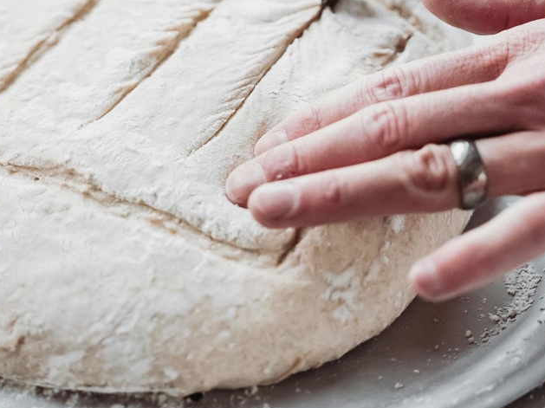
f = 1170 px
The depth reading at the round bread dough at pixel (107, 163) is 0.396 m.
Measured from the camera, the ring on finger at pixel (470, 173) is 0.353 m away.
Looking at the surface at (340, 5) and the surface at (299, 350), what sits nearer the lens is the surface at (299, 350).
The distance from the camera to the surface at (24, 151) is 0.407 m.
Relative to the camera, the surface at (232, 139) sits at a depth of 0.401 m.
